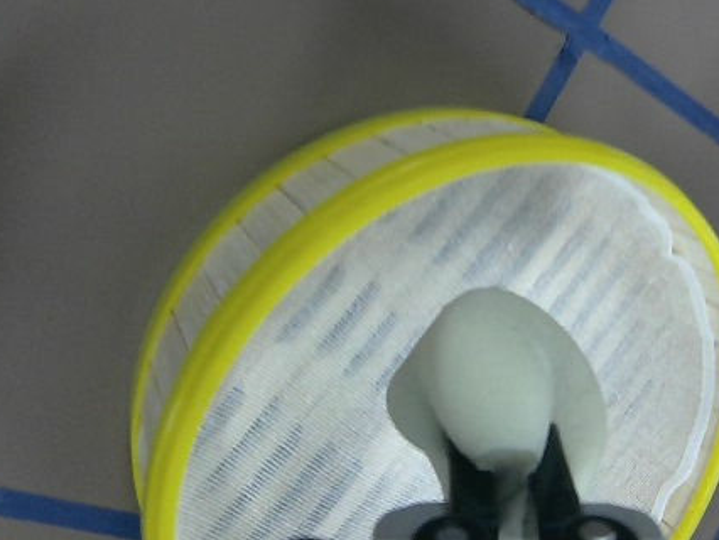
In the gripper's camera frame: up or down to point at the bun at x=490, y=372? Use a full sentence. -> In my own camera frame, to point at the bun at x=490, y=372 I have to go up.
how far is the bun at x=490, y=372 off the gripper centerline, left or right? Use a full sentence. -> The lateral shift required before the jaws line up with the bun at x=490, y=372 is 0.1 in left.
